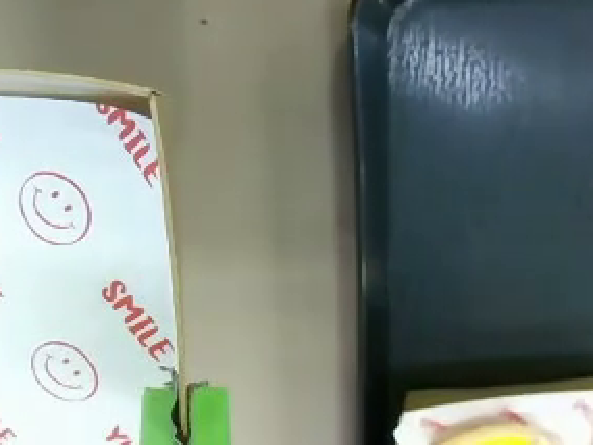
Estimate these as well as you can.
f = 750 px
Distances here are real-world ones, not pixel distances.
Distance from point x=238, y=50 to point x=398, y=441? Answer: 196 mm
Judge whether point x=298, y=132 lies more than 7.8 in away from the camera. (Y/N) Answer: Y
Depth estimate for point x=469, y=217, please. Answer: 351 mm
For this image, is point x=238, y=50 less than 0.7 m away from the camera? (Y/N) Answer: Y
